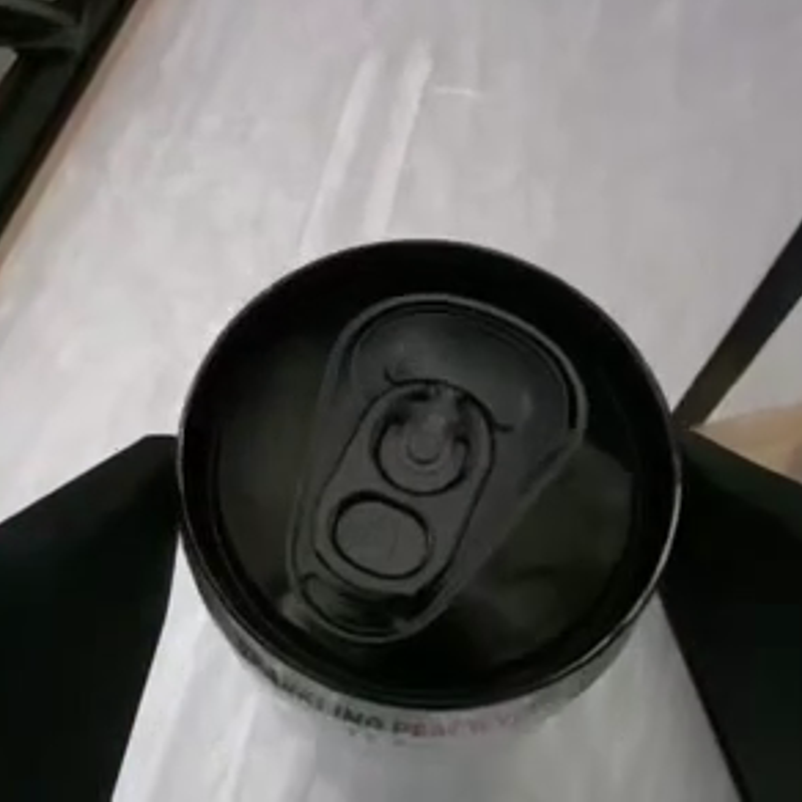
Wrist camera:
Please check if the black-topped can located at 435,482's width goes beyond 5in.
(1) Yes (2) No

(2) No

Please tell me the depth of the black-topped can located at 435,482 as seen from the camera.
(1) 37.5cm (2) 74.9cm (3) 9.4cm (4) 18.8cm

(3) 9.4cm

